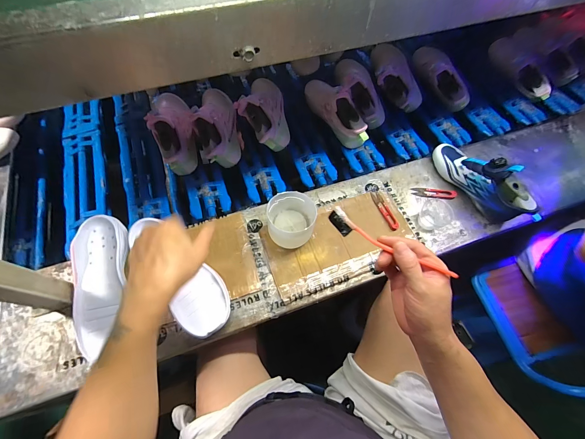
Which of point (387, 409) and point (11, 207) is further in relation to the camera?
point (11, 207)

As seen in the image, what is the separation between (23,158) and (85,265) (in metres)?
0.379

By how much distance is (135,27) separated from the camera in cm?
27.2

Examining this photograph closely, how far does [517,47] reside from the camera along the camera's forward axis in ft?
2.649

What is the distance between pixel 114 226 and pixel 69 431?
0.341 m

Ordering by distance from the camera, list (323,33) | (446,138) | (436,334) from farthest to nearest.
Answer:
(446,138), (323,33), (436,334)

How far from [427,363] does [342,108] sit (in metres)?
0.559

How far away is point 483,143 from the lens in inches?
28.58

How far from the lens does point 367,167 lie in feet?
2.293

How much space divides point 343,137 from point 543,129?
0.568 m

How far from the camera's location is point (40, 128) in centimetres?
73.4

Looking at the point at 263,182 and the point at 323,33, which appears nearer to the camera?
the point at 323,33

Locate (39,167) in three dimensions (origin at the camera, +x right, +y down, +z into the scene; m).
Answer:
(-0.632, -0.129, 0.669)

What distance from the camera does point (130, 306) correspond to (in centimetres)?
29.2

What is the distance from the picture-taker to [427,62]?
2.774 feet

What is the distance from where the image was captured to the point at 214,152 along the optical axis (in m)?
0.624

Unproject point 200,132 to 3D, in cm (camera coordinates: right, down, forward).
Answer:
(-21.7, -20.5, 63.1)

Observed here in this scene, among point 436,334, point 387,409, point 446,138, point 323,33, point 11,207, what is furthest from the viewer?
point 446,138

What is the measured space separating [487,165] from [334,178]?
1.073 feet

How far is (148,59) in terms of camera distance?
0.995 feet

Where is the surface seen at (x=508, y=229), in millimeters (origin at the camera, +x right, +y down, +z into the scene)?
(482, 23, 598)

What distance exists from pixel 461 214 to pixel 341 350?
29.15 inches

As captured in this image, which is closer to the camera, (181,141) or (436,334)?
(436,334)
